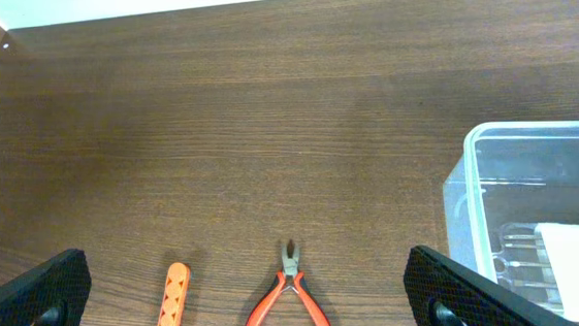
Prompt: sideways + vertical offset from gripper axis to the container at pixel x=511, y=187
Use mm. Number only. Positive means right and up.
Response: (248, -100)

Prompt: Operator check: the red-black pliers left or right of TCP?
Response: right

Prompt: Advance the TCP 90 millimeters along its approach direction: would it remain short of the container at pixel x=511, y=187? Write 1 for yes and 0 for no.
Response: 1

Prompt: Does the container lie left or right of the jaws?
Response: right

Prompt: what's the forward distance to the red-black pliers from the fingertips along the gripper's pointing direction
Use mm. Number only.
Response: 169

